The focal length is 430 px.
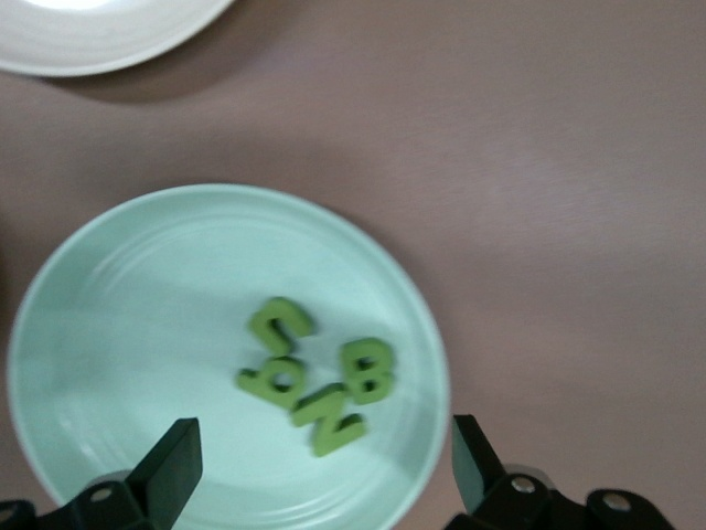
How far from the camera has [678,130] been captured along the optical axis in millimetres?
197

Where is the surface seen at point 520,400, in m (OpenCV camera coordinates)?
(0.087, 0.071, 0.225)

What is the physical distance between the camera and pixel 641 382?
223 mm

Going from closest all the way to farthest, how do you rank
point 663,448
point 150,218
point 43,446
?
point 150,218 < point 43,446 < point 663,448

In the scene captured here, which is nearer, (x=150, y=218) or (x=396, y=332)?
(x=150, y=218)

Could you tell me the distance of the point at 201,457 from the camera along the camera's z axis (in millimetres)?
149

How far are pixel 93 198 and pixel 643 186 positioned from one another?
0.866ft

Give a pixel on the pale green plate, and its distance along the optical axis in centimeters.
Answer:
[121,320], 20.9 centimeters

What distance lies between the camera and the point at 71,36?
0.18 meters

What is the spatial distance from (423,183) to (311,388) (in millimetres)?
117

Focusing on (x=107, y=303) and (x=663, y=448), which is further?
(x=663, y=448)

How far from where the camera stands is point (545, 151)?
199 millimetres

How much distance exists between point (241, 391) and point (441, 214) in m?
0.14

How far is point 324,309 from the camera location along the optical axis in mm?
211

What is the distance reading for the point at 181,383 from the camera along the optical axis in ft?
0.72

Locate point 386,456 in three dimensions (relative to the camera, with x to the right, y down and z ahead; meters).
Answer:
(0.016, 0.097, 0.218)

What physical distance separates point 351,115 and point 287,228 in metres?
0.06

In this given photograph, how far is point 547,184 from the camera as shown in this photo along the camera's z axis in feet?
0.66
